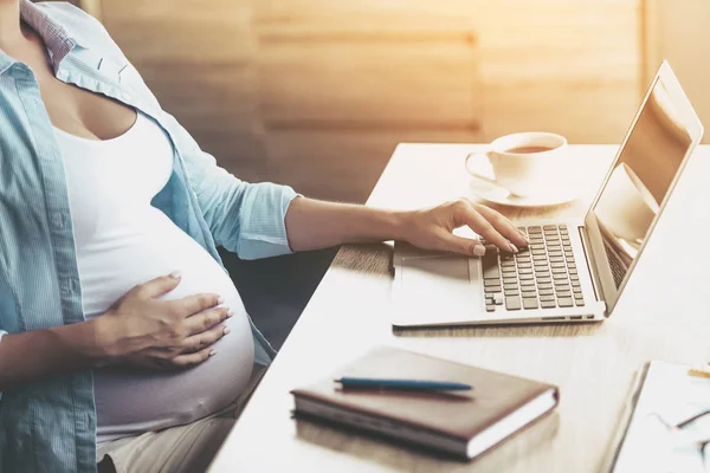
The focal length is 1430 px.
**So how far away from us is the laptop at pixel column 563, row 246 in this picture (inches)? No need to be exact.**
64 inches

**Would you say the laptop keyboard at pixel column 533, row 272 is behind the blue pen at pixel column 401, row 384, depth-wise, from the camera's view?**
yes

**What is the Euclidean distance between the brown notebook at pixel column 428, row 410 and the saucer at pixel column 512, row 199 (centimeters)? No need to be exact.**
60 centimeters

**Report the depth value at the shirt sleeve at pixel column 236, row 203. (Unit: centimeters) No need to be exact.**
187 centimeters

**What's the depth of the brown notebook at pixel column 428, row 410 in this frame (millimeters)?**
1266 millimeters

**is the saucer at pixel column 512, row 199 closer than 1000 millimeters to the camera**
no

